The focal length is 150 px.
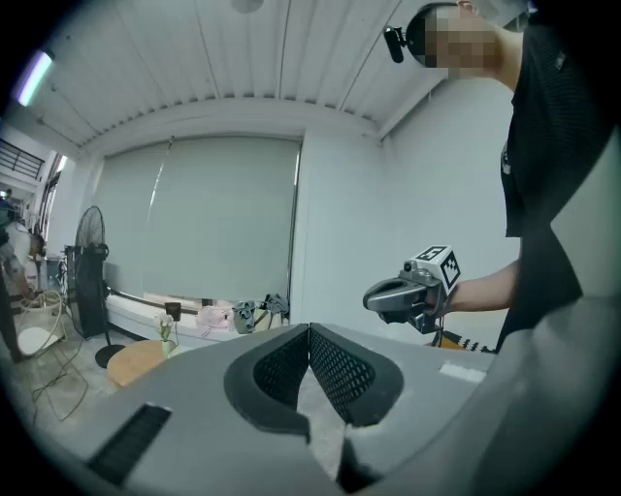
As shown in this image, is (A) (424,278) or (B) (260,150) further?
(B) (260,150)

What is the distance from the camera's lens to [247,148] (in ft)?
4.984

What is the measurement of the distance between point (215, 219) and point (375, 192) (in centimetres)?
183.0

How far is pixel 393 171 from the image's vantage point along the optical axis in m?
1.511

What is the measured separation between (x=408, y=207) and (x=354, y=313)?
124.5cm

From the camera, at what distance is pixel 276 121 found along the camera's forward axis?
1.369 meters

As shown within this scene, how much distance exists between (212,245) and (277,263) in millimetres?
749

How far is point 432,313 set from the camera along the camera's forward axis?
191 millimetres

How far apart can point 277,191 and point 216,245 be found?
91.0 cm

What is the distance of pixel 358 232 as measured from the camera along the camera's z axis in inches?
57.99

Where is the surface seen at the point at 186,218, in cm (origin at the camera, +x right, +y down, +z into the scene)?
(-141.0, -33.5, 136.9)

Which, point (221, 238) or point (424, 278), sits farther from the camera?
point (221, 238)

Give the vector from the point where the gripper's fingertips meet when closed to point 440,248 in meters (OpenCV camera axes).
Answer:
(0.242, -0.052, 0.118)

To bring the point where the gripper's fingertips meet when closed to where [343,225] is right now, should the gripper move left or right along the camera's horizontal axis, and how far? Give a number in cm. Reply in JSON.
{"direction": "right", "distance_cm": 33.2}

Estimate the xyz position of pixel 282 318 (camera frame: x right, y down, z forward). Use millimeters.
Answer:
(-264, 683, 1319)

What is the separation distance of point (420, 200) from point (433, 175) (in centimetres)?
26.1

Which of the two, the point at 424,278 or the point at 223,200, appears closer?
the point at 424,278

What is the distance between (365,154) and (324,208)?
93.7cm

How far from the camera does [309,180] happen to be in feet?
4.620

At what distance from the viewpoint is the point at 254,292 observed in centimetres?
151.1

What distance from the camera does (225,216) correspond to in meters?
1.466

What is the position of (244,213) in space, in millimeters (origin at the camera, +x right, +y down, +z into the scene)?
(-727, -375, 1507)

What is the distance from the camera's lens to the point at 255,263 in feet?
4.990

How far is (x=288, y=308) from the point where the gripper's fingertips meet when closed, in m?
1.421

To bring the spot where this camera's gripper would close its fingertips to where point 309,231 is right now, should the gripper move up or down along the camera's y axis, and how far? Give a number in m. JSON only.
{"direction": "up", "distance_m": 0.211}
